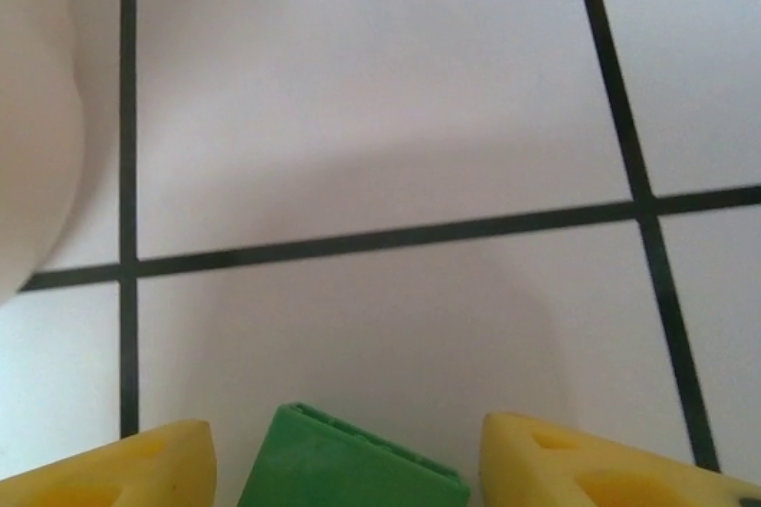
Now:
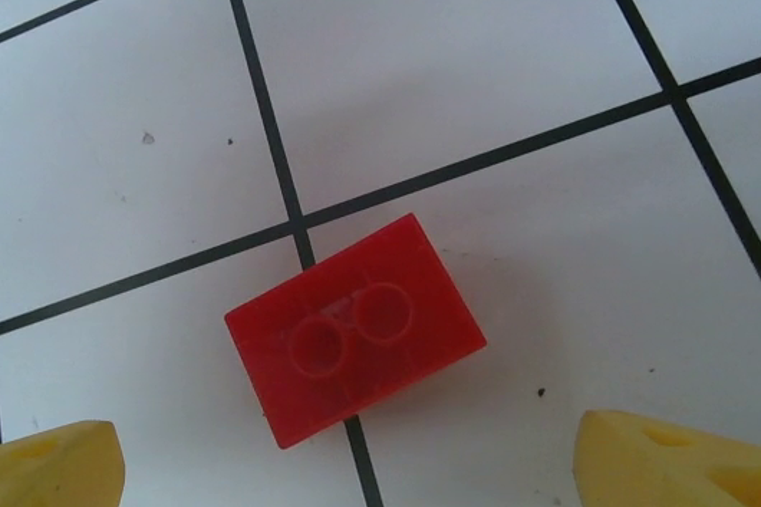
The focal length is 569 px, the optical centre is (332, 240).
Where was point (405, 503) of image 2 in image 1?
out of view
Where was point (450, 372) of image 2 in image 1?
out of view
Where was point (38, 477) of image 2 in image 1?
on the gripper
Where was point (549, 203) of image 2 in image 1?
out of view
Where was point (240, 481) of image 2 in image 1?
out of view
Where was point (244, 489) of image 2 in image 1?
out of view
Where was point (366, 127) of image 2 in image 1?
out of view
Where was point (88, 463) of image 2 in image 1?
on the gripper
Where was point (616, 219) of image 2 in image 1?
out of view
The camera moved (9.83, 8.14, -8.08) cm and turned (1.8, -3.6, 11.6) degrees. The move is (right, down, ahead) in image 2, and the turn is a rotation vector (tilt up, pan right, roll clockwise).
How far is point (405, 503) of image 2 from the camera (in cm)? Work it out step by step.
Same point in image 1: out of view, so can't triangulate
Depth: about 13.0 cm
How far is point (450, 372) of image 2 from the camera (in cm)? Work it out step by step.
Same point in image 1: out of view, so can't triangulate
Depth: about 13.5 cm
